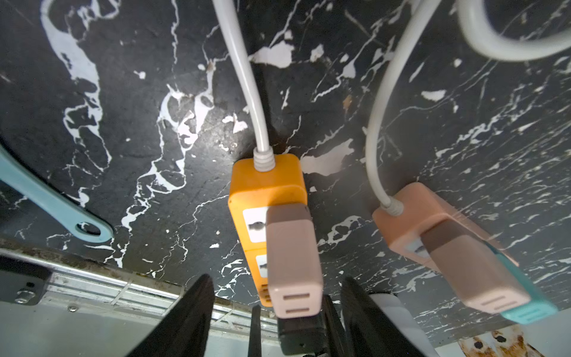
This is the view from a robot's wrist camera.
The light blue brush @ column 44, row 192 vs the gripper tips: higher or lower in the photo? higher
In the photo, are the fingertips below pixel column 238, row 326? no
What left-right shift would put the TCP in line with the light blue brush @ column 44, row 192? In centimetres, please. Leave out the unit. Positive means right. -16.5
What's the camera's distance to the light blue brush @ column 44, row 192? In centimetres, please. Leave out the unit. 14.0
